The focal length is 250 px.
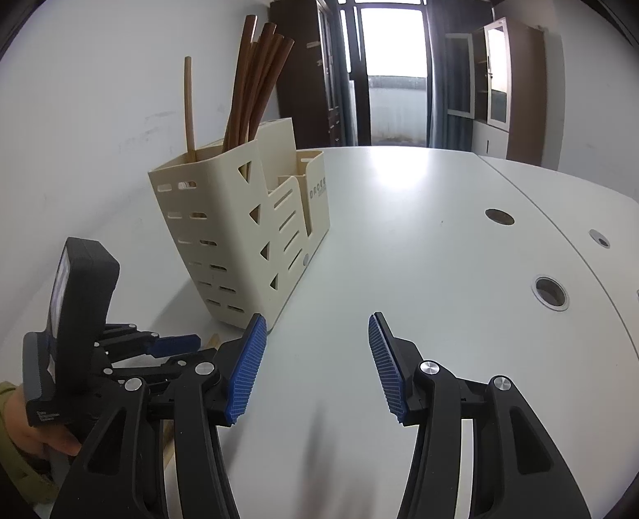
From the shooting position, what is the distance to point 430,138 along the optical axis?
2.620m

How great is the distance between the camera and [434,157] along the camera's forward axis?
0.628 m

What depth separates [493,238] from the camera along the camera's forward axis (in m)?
0.301

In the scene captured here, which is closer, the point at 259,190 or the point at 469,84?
the point at 259,190

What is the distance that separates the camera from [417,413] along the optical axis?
0.206 feet

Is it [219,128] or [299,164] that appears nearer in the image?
[299,164]

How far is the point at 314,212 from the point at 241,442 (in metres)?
0.238

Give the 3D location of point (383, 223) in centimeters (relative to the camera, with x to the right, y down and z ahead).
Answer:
(9.2, -5.2, 35.7)

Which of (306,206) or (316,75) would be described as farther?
(316,75)

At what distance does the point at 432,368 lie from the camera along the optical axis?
7.3 cm

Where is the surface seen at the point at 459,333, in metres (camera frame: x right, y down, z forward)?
(0.125, 0.067, 0.196)

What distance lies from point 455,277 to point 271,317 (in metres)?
0.199

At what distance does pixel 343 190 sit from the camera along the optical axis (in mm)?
464

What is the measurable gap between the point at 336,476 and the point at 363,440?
32 mm

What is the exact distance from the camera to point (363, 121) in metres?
2.755

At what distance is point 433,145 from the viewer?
2555 mm

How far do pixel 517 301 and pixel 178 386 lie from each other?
297 millimetres

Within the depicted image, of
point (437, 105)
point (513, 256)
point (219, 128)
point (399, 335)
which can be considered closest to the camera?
point (399, 335)

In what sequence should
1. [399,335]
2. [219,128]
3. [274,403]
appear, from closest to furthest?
[274,403]
[399,335]
[219,128]

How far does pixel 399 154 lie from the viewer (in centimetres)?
66.0

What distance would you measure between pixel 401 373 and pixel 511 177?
681 millimetres

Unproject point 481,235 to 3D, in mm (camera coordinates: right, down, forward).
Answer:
(233, -35, 310)

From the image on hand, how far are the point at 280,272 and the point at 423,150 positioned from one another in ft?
2.232
